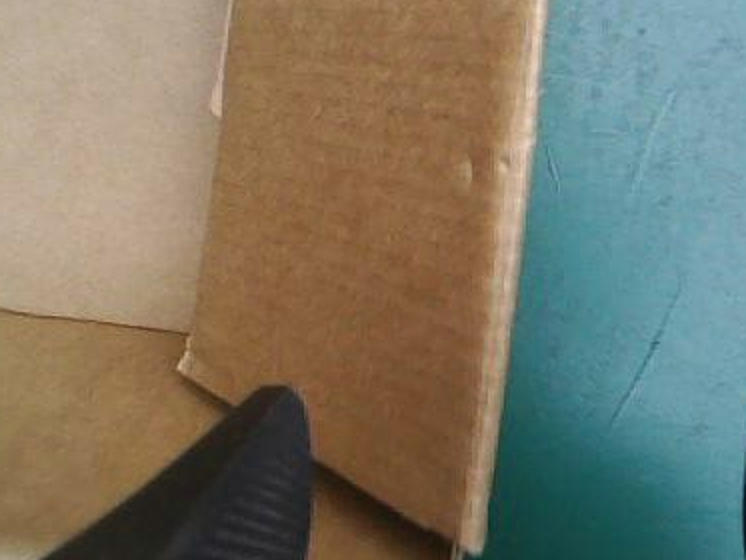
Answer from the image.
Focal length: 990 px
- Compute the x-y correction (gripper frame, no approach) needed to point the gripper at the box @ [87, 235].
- left 0.112 m, down 0.026 m
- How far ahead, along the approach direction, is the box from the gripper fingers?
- 0.133 m
